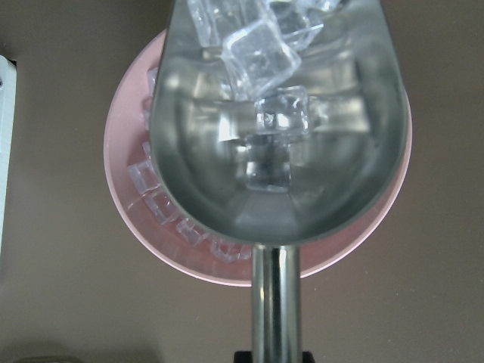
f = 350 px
gripper opening for the ice at column 259, row 60: 2.6 cm
est. distance the ice at column 259, row 60 to the steel scoop at column 343, row 164: 5.4 cm
range to the steel scoop: 12.8 cm
